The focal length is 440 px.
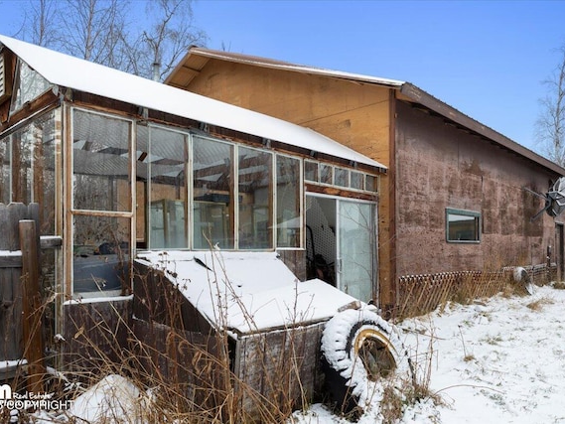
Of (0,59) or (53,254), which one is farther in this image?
(0,59)

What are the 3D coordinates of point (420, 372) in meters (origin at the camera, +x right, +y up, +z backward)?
(1.42, -1.66, -4.51)

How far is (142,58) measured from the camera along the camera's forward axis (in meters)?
18.4

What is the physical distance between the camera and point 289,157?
6.77 metres

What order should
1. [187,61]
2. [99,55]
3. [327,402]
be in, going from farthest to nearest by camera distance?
[99,55] > [187,61] > [327,402]

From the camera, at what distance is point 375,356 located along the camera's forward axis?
4.12m

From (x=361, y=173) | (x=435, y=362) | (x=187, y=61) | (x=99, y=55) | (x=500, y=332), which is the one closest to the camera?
(x=435, y=362)

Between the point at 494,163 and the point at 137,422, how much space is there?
37.9 feet

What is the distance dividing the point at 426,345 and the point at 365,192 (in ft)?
10.3

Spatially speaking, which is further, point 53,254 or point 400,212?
point 400,212

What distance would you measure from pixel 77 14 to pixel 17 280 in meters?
15.9

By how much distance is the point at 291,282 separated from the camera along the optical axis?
5344mm

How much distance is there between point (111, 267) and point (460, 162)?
8.57m

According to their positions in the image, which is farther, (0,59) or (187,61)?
(187,61)

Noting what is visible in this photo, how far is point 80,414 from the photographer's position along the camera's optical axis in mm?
3158

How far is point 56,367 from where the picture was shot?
3.88 m

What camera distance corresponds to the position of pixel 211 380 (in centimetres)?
286

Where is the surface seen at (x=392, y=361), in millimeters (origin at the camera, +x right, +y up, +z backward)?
(1005, -1368, -3987)

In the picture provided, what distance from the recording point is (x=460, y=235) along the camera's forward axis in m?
10.2

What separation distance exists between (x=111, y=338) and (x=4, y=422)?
4.48 feet

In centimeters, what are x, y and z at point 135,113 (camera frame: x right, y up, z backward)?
(-161, 108, -478)

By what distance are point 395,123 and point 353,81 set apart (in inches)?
51.8

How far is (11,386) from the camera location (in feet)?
11.4
